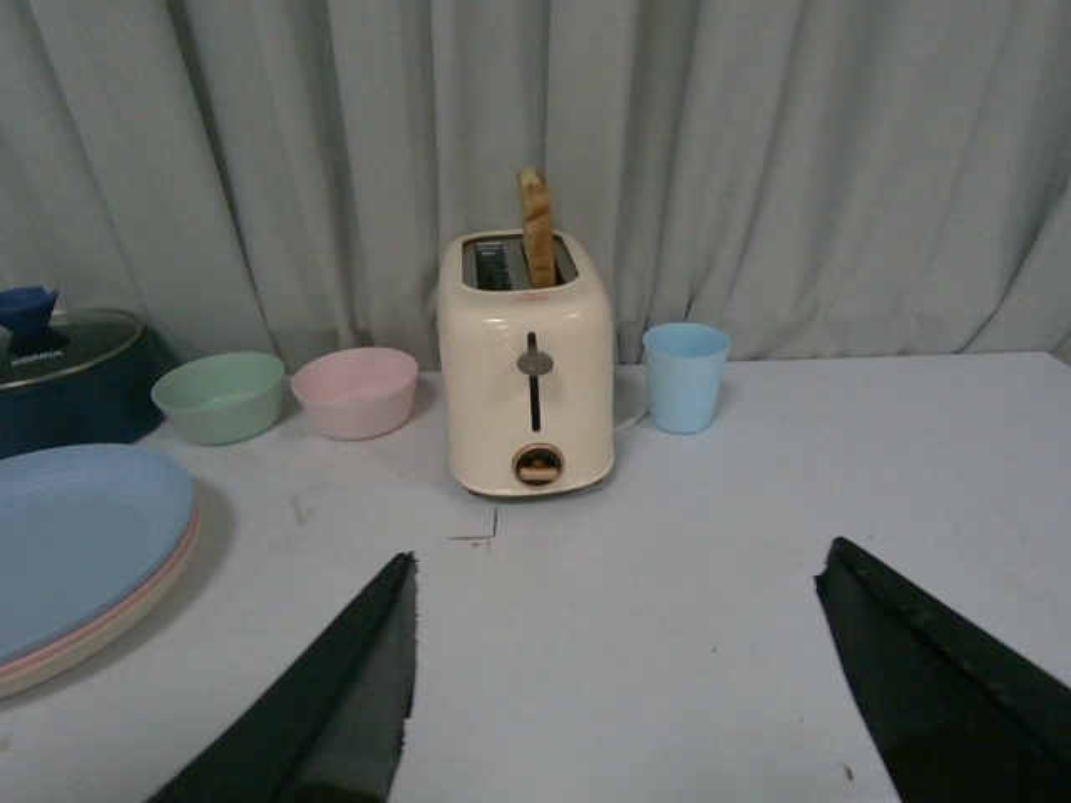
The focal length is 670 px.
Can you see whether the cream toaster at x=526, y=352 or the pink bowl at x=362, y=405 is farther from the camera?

The pink bowl

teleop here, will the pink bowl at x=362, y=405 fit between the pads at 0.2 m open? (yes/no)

Yes

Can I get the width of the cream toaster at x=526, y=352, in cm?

12 cm

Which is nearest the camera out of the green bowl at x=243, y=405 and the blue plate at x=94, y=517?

The blue plate

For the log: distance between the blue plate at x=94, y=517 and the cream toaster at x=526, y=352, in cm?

36 cm

